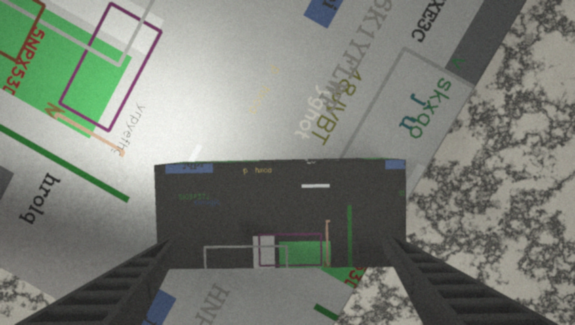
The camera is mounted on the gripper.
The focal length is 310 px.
In the direction the gripper is pointing, how far off is the box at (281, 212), in cm? Digits only.
4.3

In the direction the gripper is pointing, how far off is the spot at (337, 241), in cm? Digits only.
3.7

In the direction the gripper is pointing, how far off is the spot at (485, 0), in cm? Digits only.
11.2

